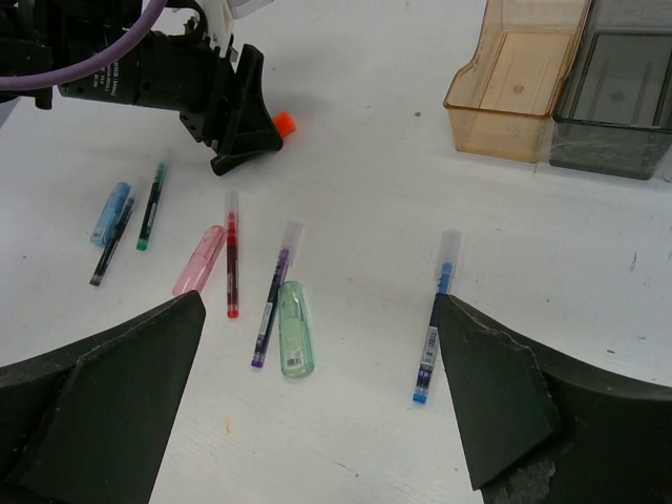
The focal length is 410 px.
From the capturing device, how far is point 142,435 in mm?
105

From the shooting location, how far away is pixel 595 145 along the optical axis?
29.8 cm

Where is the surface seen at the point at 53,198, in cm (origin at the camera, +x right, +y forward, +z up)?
(-39.3, 56.5, 8.2)

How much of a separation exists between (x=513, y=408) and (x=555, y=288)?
0.833 ft

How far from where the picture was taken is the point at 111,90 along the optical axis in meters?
0.31

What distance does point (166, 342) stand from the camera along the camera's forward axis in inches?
4.72

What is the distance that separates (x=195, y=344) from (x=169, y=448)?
28.0 centimetres

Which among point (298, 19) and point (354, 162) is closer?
point (354, 162)

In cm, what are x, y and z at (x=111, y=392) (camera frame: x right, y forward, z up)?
(-5.0, 9.1, -3.0)

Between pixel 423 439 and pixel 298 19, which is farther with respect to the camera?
pixel 298 19

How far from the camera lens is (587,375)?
0.256ft

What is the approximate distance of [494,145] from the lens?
0.35m

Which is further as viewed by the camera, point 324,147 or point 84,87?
point 324,147

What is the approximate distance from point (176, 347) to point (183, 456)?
11.28 inches

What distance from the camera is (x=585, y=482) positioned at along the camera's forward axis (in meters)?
0.07

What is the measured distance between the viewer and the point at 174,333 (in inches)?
4.96

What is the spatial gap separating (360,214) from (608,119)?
22.4 cm

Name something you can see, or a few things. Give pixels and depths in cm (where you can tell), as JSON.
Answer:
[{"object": "amber bin", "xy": [515, 79], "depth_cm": 38.6}, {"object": "blue pen", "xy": [433, 335]}]
